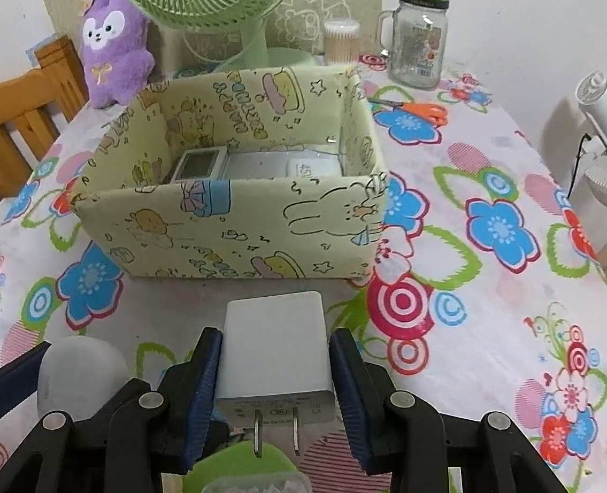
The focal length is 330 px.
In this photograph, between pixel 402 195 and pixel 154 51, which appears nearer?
pixel 402 195

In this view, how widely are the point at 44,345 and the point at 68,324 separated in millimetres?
134

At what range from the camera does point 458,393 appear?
0.611 feet

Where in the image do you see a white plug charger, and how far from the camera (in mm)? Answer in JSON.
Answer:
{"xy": [273, 347], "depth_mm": 108}

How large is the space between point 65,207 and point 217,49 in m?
0.375

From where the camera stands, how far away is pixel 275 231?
7.43 inches

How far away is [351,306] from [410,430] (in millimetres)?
163

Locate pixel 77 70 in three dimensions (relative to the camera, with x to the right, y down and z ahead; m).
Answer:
(-0.421, -0.343, 0.453)

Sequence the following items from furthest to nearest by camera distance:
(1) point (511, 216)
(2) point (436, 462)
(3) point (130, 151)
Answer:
(1) point (511, 216), (3) point (130, 151), (2) point (436, 462)

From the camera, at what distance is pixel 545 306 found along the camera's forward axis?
217mm

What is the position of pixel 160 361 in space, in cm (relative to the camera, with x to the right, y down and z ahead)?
(-10.0, 8.2, 20.7)

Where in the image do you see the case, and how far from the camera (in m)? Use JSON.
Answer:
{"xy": [81, 379], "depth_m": 0.104}

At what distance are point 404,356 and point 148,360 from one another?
0.586 ft

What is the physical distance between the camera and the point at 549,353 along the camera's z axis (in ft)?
0.633

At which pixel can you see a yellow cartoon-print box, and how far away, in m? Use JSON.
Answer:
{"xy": [236, 230], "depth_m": 0.188}

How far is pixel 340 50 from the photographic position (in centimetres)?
43.3

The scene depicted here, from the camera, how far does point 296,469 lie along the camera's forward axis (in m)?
0.161

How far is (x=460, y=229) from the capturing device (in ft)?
0.872

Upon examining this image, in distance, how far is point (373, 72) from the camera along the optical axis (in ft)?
1.489

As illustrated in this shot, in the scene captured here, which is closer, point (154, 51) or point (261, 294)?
point (261, 294)
